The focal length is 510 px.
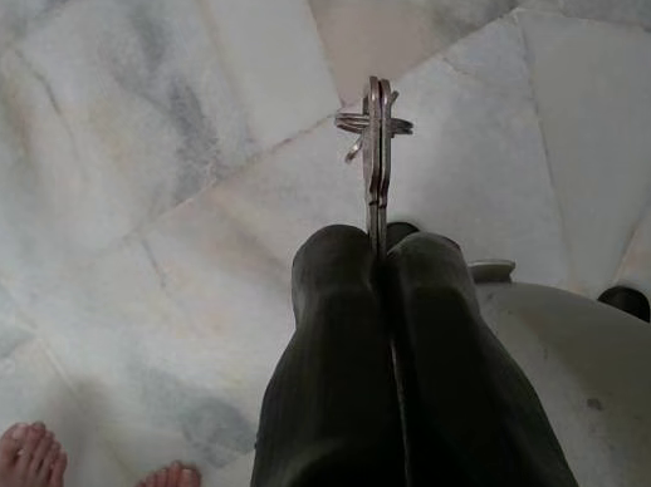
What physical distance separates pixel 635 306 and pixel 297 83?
479mm

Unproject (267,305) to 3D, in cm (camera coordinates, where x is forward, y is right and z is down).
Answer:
(63.6, -7.3, 7.8)

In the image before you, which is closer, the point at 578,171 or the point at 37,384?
the point at 578,171

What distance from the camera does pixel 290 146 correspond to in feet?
2.02

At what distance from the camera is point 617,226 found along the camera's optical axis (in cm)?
59.1

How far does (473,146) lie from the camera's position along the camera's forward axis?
59.5 centimetres

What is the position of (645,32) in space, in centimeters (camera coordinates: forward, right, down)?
(57.1, 37.0, -24.5)

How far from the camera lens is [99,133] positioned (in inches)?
24.97

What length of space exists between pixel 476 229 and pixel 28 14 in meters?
0.61

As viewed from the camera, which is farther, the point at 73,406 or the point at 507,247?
the point at 73,406

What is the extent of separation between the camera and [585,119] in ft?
1.91

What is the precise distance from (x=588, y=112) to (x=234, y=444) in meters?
0.60

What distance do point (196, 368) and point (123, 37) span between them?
1.378 feet

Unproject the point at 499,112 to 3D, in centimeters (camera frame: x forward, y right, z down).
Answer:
(58.9, 20.4, -15.4)

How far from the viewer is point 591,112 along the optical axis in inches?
22.92

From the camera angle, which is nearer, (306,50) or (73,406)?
(306,50)

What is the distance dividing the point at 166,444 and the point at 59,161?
388 mm

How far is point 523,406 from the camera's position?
6.0cm

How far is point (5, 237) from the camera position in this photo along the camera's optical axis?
25.86 inches

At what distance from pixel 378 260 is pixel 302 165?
1.755ft

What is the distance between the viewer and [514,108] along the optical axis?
1.928ft
